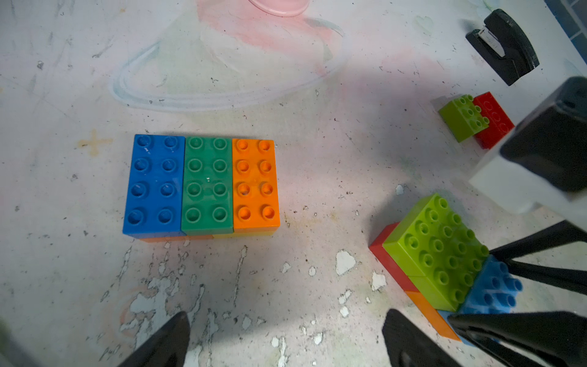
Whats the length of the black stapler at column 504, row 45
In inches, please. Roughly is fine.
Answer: 4 inches
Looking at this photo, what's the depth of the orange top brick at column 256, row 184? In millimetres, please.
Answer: 147 millimetres
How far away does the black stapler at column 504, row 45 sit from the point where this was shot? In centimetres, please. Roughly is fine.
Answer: 30 centimetres
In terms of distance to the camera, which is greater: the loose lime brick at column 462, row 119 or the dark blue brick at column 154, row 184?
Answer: the loose lime brick
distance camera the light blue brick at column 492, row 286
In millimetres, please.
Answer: 151 millimetres
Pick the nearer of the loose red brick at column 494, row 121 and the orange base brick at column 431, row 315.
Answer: the orange base brick
